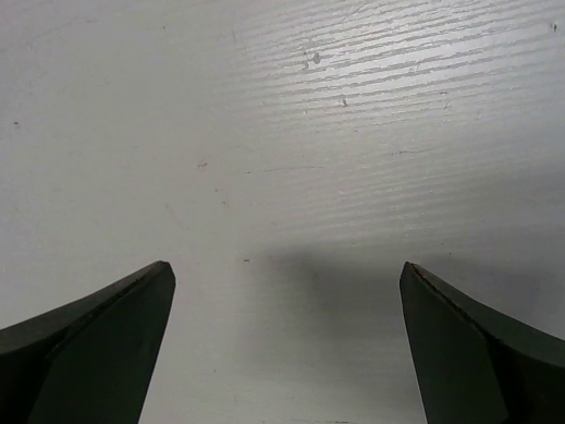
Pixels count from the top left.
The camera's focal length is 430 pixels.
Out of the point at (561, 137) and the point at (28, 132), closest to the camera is the point at (561, 137).
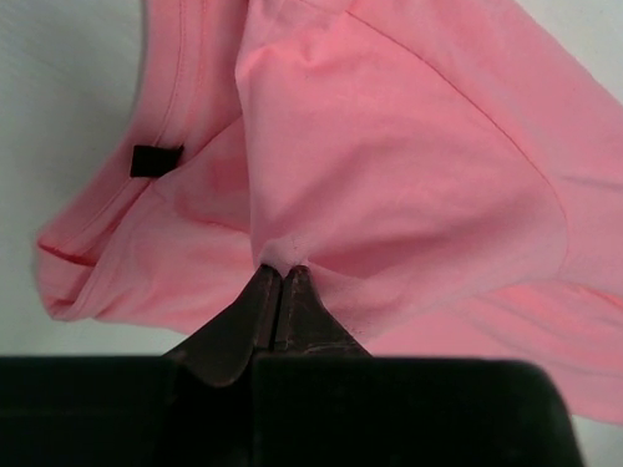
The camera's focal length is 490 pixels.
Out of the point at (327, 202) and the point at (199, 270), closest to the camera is the point at (327, 202).
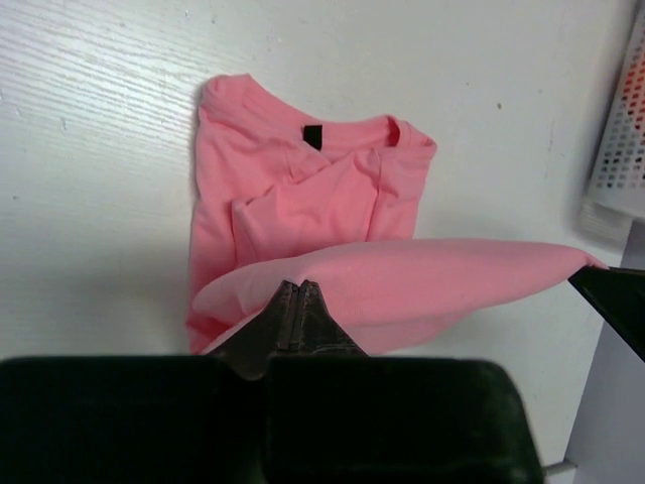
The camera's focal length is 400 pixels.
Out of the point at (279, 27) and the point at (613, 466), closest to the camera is the point at (279, 27).
